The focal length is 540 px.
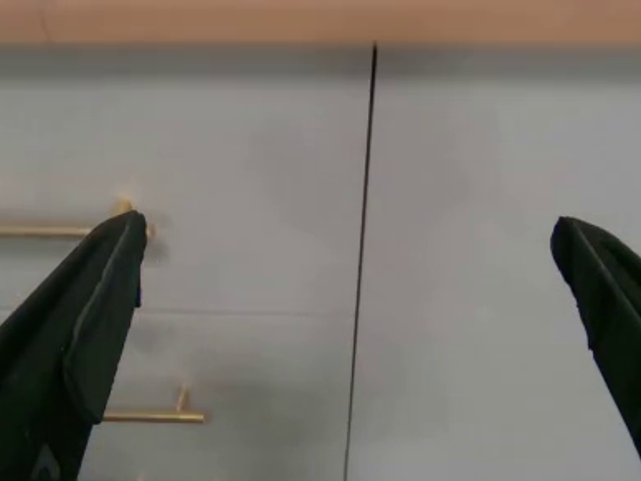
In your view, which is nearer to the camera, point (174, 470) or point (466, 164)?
point (466, 164)

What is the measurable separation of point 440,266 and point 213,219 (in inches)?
6.31

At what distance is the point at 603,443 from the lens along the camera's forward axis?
602 millimetres

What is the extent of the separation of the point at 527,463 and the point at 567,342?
26.9 centimetres

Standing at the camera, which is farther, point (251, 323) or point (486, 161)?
point (251, 323)

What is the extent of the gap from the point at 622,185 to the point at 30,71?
33.2 cm

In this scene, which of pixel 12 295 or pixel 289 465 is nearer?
pixel 12 295

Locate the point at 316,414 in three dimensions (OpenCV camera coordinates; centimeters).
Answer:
(-0.4, 17.9, 55.6)

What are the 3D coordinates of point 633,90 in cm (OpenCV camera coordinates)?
(15.6, -7.5, 27.0)

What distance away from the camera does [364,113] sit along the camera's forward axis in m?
0.285

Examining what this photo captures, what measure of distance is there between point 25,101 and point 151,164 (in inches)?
2.81

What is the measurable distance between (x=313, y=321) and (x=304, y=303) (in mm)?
26

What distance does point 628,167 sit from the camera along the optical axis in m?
0.310

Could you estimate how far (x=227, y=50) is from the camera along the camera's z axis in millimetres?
261

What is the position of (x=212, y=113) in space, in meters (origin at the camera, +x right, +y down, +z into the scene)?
(-0.058, -0.068, 0.288)

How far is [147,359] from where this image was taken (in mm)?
477

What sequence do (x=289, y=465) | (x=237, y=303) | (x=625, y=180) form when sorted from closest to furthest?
1. (x=625, y=180)
2. (x=237, y=303)
3. (x=289, y=465)

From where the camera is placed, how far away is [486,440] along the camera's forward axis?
60.0cm

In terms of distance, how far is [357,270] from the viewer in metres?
0.386

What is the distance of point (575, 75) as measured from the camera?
26.4 centimetres

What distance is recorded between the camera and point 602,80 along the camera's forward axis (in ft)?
0.872

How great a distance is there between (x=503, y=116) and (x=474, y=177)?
0.150ft

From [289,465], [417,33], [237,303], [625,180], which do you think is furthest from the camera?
[289,465]
